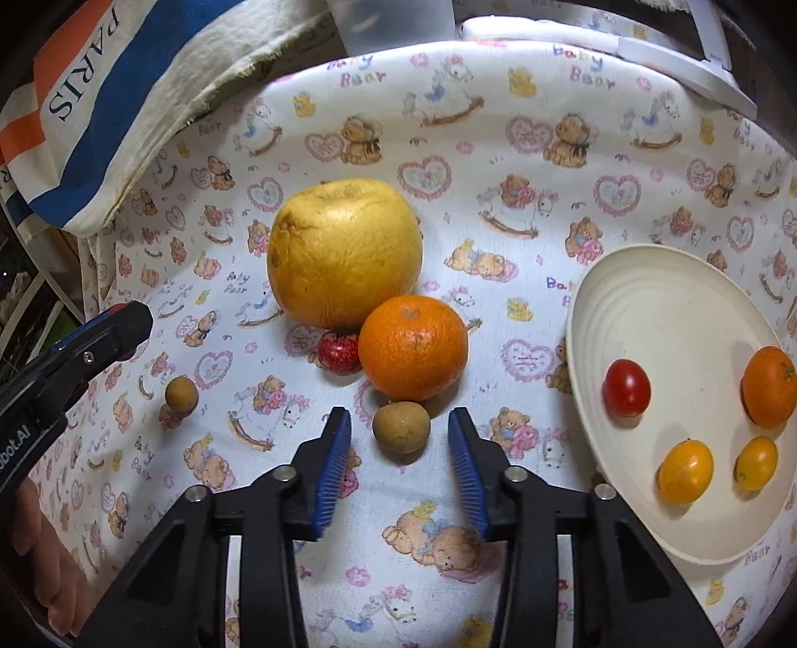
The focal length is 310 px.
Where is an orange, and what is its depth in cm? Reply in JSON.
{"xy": [413, 340], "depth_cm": 12.3}
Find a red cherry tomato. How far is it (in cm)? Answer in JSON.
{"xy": [626, 386], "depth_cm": 10.7}
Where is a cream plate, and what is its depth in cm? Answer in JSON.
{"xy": [657, 307], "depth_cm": 14.2}
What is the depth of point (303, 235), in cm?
12.9
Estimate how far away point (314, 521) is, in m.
0.064
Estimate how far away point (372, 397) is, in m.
0.153
